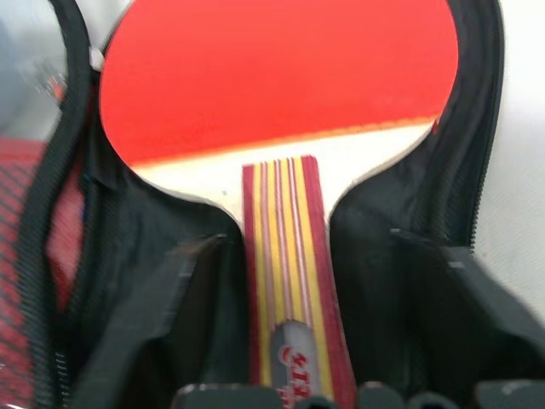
Range to pixel x=87, y=211? Answer in inches. Return JSON.

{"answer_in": 4.9}

Range to pixel x=192, y=150? Answer in inches. Return JSON.

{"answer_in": 4.9}

Range to pixel x=508, y=300? Answer in inches. Return JSON.

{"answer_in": 2.7}

Range to pixel x=285, y=146? Answer in inches. Return JSON.

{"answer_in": 4.7}

